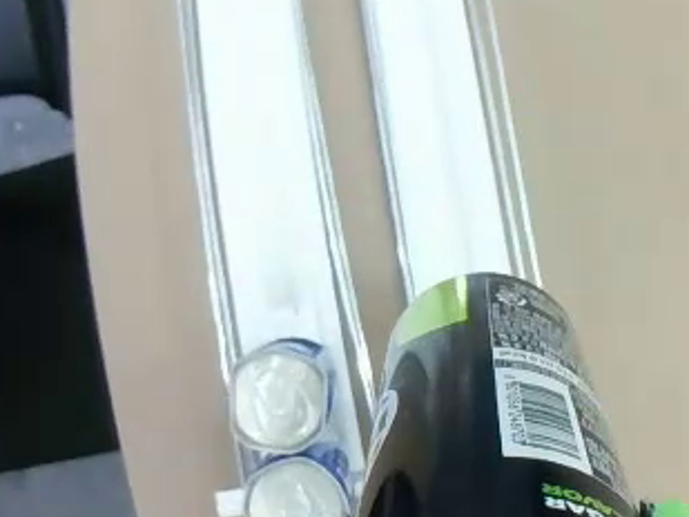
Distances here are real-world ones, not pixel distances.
**Any idea how far pixel x=498, y=469 is from pixel x=609, y=54? No need to be exact.**
approx. 48 cm

**What's farther from the viewpoint: pixel x=85, y=424 or the glossy black cylindrical can at x=502, y=493?**
pixel x=85, y=424

**Let me know the depth of pixel x=609, y=54. No need to be exact.**
approx. 54 cm

**What distance is pixel x=355, y=355 from the camera at? No need to be exact.**
approx. 52 cm

**Quick one: depth of pixel x=391, y=3? No need to be exact.**
approx. 54 cm

**Could you tell me how far apart the glossy black cylindrical can at x=502, y=493 and pixel x=85, y=424 really are? No need to be exact.**
approx. 99 cm

**Can you estimate how far pixel x=491, y=206 is from pixel x=355, y=355? No need to be exact.**
approx. 13 cm

**From pixel x=391, y=3, how far is pixel x=605, y=45? No need to be exact.**
approx. 15 cm

